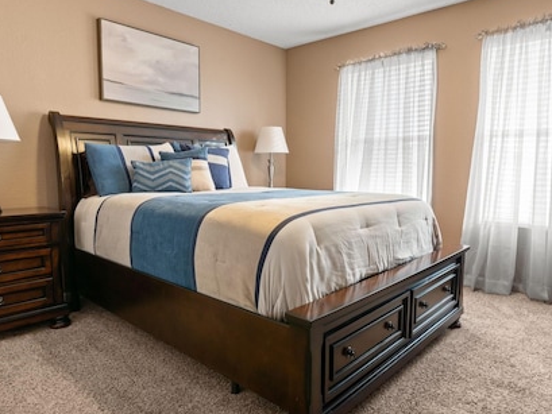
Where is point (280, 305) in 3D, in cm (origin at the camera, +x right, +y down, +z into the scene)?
(2, 38, 148)

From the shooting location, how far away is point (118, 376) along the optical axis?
1958 mm

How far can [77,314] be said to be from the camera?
2.82 meters

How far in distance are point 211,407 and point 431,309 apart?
51.1 inches

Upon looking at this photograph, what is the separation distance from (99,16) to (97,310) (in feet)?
7.76

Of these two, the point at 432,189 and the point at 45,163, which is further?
the point at 432,189

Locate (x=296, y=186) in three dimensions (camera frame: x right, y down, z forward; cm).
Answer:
(27, -26, 485)

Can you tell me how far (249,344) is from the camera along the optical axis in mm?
1594

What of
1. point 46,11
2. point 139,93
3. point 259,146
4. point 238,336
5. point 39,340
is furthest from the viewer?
point 259,146

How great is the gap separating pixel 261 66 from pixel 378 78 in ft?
4.66

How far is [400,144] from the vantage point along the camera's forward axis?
12.5 ft

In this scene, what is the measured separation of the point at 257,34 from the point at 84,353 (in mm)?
3592

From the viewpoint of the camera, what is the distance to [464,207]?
3.45 metres

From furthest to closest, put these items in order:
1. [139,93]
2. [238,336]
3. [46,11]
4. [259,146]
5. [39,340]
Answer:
[259,146]
[139,93]
[46,11]
[39,340]
[238,336]

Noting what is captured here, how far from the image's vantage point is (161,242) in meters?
2.05

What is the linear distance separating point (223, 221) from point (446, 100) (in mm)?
2766

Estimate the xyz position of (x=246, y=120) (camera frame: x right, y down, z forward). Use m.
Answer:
(-0.33, -1.00, 4.46)

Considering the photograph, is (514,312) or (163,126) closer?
(514,312)

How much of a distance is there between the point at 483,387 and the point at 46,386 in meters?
2.09

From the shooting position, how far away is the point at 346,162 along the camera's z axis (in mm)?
4237

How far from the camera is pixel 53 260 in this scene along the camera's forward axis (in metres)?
2.61

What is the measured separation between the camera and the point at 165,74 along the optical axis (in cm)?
367

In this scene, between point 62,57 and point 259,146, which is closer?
point 62,57
